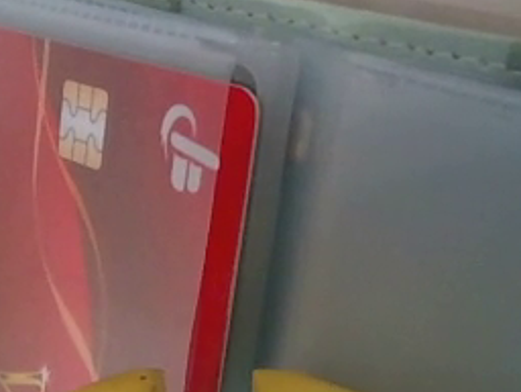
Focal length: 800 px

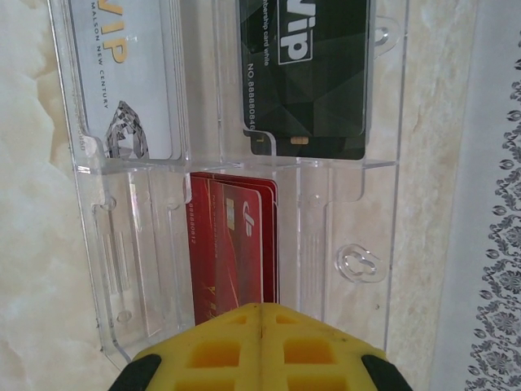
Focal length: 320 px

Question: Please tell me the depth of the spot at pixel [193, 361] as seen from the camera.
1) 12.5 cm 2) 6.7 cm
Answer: 2)

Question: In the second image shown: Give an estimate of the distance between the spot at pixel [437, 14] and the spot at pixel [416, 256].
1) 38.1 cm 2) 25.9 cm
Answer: 2)

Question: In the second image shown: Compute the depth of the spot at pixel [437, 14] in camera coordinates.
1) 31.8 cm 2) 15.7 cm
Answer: 1)

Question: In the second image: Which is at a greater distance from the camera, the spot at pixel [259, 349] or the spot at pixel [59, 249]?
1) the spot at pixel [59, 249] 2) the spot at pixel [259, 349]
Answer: 1)

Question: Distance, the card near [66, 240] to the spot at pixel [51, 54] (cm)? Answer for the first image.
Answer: 2.6 cm

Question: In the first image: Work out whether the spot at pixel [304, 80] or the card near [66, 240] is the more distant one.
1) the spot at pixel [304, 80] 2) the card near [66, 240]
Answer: 2)

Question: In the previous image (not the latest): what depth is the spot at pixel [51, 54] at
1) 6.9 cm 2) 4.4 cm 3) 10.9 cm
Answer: 3)

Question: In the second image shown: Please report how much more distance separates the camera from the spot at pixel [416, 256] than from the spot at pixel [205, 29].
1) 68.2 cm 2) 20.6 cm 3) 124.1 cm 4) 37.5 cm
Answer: 2)

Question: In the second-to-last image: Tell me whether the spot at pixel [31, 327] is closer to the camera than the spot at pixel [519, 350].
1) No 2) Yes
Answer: 1)

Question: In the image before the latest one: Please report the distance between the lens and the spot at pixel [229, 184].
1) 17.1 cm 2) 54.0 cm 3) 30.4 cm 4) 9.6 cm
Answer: 4)

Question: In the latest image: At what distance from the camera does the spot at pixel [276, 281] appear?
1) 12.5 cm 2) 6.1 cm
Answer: 1)

